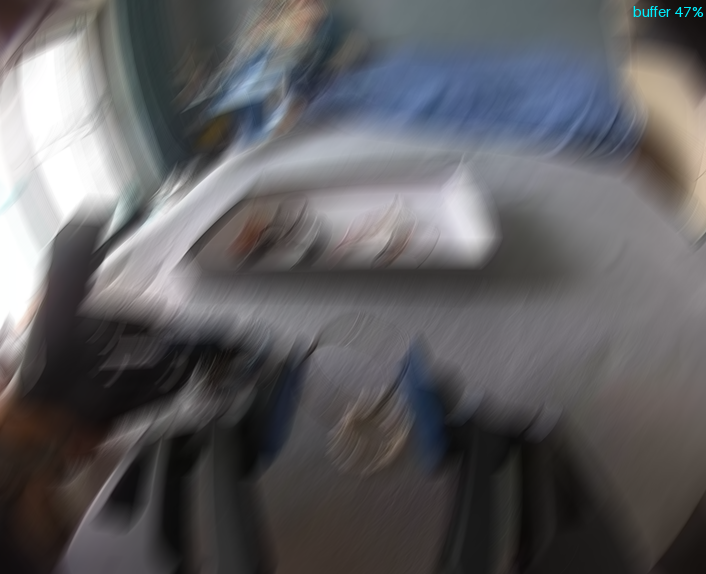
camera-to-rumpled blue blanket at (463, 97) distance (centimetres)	65.8
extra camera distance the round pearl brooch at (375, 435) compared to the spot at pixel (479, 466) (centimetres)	8.4
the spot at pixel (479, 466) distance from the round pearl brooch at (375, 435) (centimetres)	9.4
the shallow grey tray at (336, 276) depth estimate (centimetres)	21.5
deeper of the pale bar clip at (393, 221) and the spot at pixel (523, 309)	pale bar clip at (393, 221)
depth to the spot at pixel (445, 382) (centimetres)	9.3
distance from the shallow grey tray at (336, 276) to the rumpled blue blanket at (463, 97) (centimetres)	84.4
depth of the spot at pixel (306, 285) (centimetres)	22.9
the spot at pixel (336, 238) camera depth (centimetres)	28.7
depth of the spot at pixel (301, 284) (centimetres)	22.8
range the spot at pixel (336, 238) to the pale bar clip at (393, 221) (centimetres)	6.5
